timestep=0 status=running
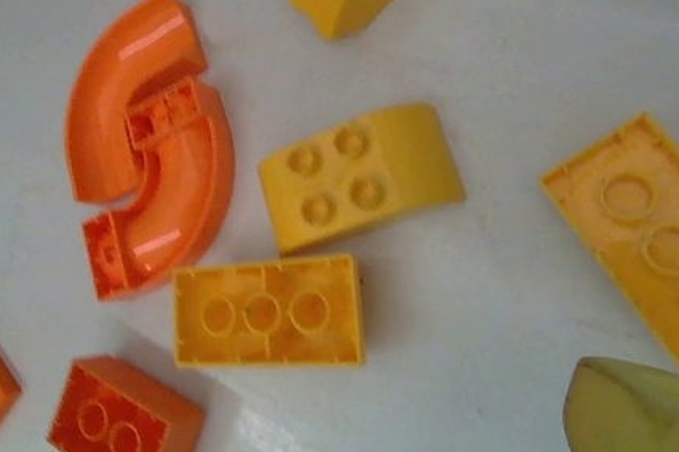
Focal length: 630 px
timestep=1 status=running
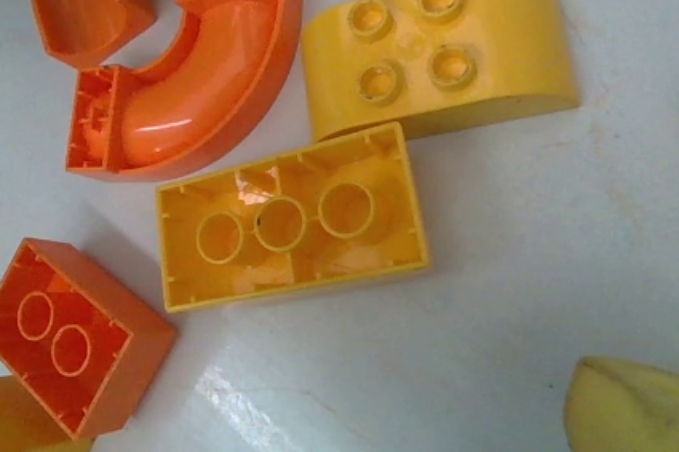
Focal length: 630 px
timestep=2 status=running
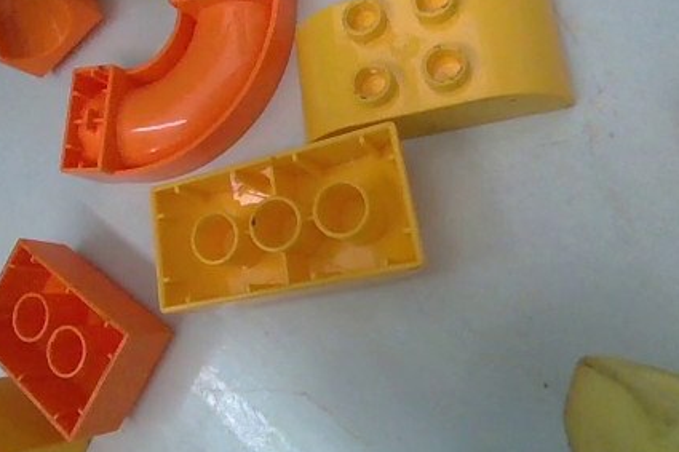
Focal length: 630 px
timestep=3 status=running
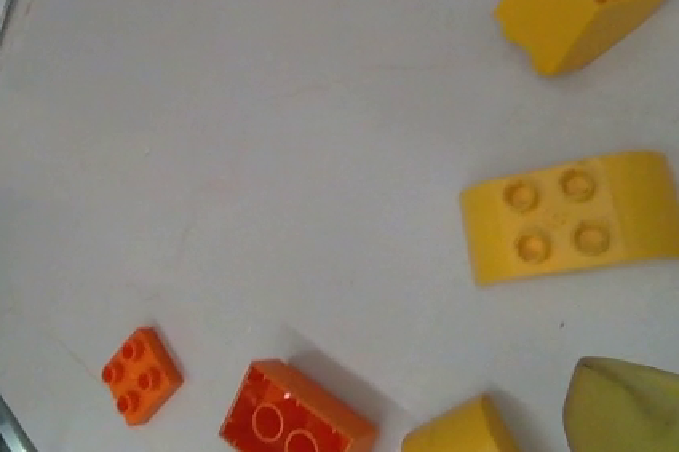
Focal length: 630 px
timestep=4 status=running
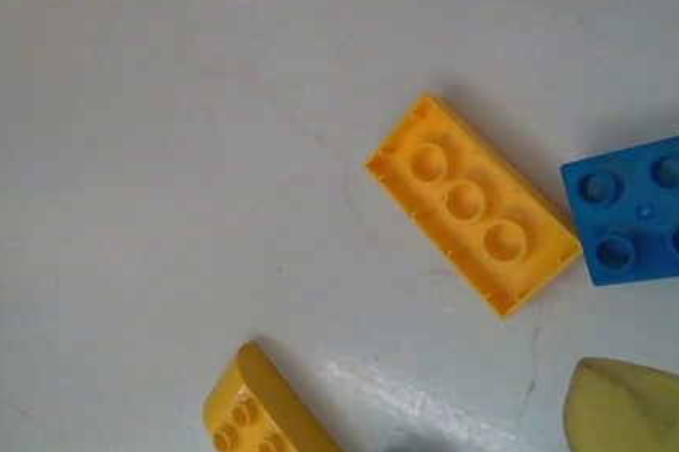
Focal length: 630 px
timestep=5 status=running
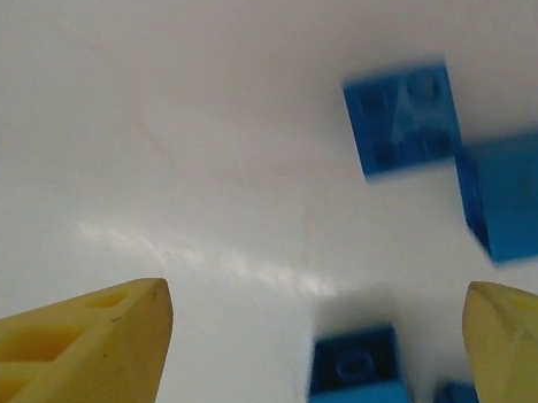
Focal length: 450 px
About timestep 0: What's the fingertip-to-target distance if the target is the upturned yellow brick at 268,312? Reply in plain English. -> I'd put it at 10.3 cm.
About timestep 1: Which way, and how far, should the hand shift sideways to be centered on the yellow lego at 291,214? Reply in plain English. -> Approximately 0.8 cm to the right.
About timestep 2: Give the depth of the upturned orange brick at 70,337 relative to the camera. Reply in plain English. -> Maybe 16.8 cm.
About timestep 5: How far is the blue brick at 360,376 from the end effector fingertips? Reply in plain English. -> About 7.3 cm.
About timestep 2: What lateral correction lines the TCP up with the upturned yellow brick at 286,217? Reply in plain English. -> Just about 0.7 cm to the right.
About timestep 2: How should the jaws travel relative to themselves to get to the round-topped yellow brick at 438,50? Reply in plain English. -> Head 3.9 cm to the right, 3.3 cm up and 6.2 cm forward.
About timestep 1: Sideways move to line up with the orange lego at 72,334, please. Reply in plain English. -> 4.9 cm to the left or so.
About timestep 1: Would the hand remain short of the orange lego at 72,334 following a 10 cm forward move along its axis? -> No
